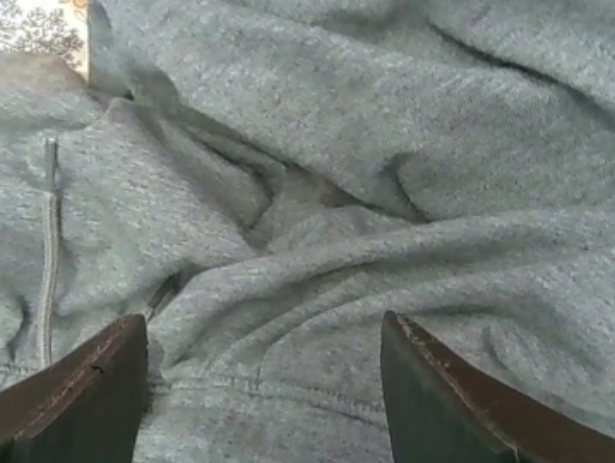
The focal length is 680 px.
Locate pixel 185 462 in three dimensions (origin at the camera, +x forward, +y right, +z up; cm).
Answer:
(20.8, -3.8, -7.2)

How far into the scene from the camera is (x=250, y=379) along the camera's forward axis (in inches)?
8.10

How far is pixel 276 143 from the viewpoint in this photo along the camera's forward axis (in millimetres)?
221

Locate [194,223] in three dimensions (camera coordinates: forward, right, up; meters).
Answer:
(0.220, -0.037, 0.002)

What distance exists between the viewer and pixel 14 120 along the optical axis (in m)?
0.244

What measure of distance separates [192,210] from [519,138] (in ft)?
0.342

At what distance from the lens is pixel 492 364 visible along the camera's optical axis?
19.0 centimetres

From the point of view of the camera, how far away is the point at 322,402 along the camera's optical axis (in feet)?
0.624

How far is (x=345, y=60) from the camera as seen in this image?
0.652ft

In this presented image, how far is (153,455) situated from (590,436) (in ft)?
0.581

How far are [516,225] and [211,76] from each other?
0.346 feet

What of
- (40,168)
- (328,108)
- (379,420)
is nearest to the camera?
(379,420)

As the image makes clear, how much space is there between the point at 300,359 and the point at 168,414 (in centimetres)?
6.8

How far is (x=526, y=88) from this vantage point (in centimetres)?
19.3

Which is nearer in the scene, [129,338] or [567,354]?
[129,338]

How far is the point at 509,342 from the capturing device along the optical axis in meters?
0.189

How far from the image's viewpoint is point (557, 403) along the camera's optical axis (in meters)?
0.191

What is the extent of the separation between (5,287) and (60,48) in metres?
0.122

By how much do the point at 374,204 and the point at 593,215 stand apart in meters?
0.071

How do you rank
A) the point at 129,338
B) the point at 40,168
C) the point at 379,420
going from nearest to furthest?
the point at 129,338 → the point at 379,420 → the point at 40,168

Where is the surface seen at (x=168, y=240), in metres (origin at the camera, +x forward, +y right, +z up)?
(0.221, -0.046, -0.003)

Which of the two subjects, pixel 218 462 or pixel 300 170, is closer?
pixel 218 462

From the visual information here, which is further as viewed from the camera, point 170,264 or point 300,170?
point 300,170
